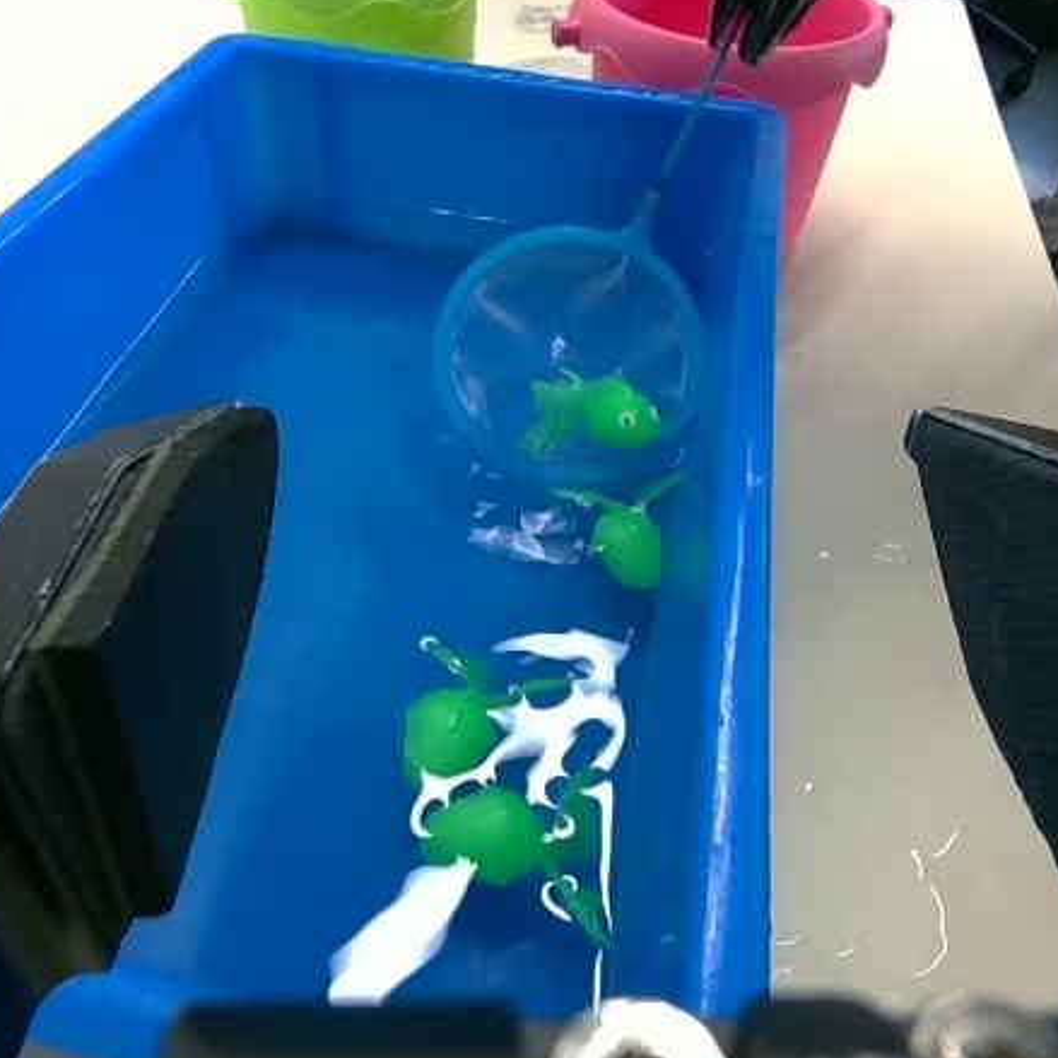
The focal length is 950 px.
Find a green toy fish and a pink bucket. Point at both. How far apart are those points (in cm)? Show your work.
Green toy fish: pixel (606, 408), depth ≈ 25.5 cm
Pink bucket: pixel (632, 27), depth ≈ 30.1 cm
Difference in the image plane ≈ 12.7 cm
Depth difference = 30.1 − 25.5 = 4.6 cm
Straight-line distance = √(difference in the image plane² + depth difference²) = √(12.7² + 4.6²) = 13.5 cm
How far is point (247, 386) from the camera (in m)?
0.293
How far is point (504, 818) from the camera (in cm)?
17.8
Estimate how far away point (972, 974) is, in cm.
18.2
